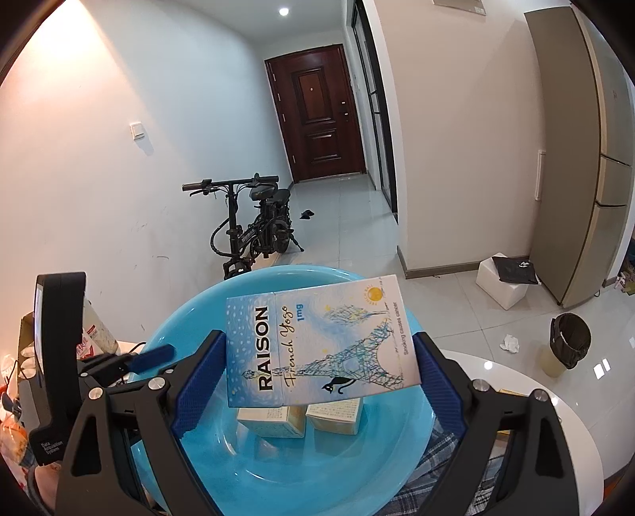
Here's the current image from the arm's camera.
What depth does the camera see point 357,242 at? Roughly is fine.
1.99 m
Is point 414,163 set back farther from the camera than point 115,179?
yes
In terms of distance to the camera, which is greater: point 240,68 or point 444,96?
point 240,68
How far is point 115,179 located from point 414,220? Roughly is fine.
1.52 m
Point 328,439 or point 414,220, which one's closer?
point 328,439
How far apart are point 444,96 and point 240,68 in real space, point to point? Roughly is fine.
2.24 m
